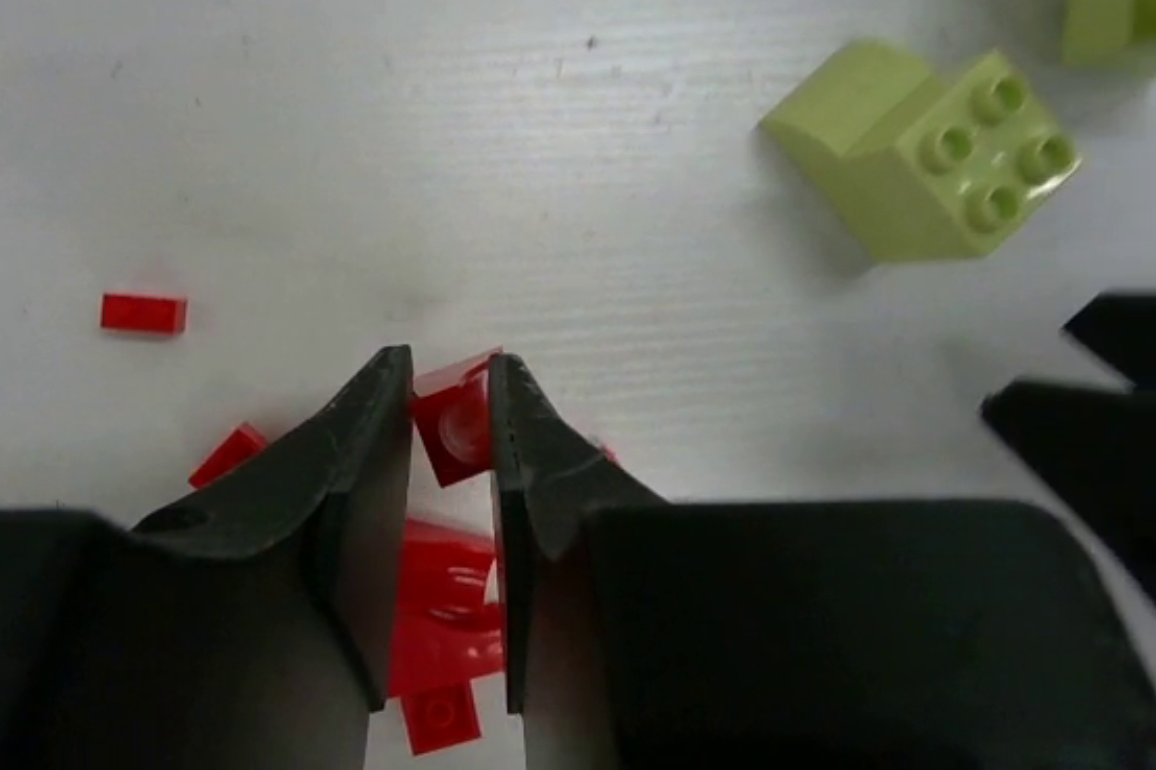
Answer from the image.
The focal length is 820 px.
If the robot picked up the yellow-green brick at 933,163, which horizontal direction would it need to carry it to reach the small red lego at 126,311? Left.
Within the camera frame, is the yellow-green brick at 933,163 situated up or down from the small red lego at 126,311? Up.
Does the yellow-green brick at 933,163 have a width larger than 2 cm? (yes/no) Yes.
